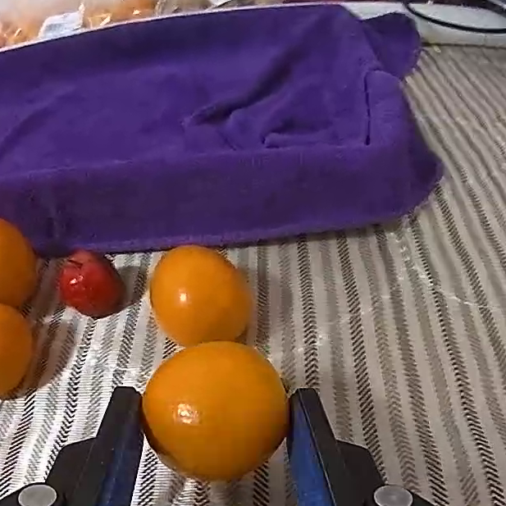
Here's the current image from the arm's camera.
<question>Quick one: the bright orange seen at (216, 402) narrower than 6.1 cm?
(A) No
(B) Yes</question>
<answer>B</answer>
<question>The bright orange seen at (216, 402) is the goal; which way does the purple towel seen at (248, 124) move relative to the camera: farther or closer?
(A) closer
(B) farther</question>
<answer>A</answer>
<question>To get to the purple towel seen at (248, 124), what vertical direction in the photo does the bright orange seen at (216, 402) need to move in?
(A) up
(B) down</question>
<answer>A</answer>
